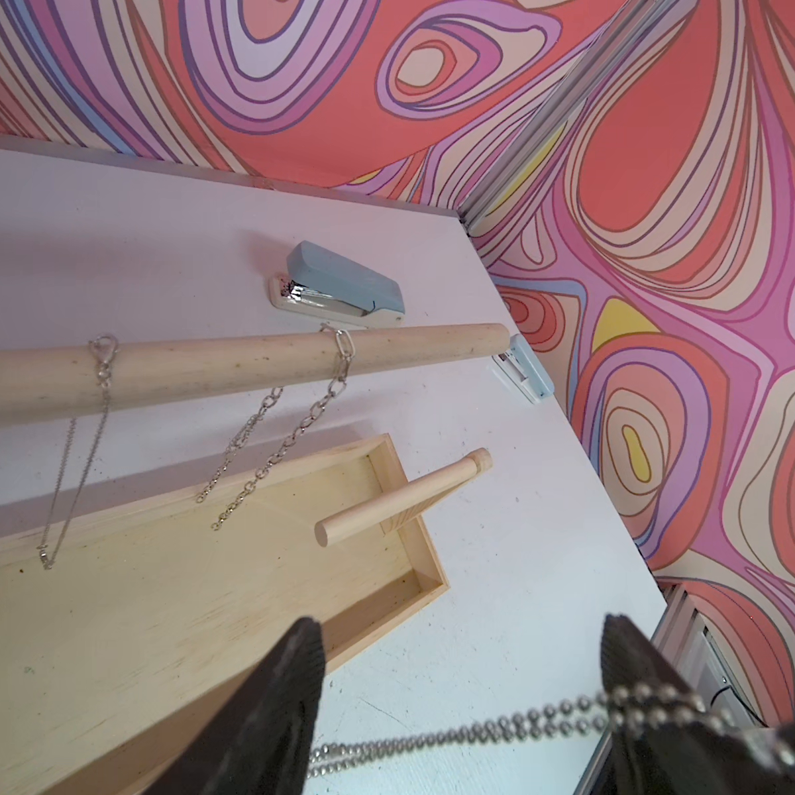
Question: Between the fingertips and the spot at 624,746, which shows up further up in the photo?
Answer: the fingertips

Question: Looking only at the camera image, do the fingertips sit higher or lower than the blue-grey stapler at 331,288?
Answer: lower

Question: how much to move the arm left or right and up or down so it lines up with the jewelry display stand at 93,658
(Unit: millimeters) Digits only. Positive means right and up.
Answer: -221, -167

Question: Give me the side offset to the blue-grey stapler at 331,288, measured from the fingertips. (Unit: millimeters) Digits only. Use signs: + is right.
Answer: -135

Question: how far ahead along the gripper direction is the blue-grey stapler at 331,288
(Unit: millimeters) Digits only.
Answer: 405

